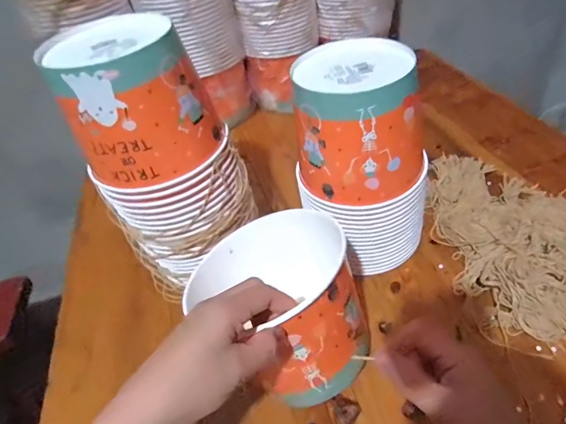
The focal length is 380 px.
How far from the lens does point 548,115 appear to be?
3.793 feet

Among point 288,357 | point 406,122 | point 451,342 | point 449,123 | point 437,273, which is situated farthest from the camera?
point 449,123

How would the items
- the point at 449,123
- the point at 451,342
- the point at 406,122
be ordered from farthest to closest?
the point at 449,123 > the point at 451,342 > the point at 406,122

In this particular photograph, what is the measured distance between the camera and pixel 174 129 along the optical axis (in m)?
0.408

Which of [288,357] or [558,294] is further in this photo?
[558,294]

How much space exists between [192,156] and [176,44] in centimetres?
11.5

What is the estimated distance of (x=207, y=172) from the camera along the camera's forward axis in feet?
1.482

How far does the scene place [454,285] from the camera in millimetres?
469

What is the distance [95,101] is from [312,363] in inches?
12.34

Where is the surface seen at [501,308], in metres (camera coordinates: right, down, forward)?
(0.259, 0.114, 0.430)

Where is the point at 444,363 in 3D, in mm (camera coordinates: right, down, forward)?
(182, 170, 418)

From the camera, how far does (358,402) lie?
0.411 meters

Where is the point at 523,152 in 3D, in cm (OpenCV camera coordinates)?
(43.1, -10.7, 63.8)

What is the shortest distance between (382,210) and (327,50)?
19.8cm

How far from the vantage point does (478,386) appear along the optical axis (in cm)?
39.7

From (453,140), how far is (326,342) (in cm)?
52.5

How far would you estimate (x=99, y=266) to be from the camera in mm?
624

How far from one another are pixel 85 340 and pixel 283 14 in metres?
0.618

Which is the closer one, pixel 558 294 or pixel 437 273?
pixel 558 294

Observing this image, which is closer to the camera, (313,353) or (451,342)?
(313,353)

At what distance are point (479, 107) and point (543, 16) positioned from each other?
0.664m

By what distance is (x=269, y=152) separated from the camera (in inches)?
29.70

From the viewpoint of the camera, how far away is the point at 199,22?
677 millimetres
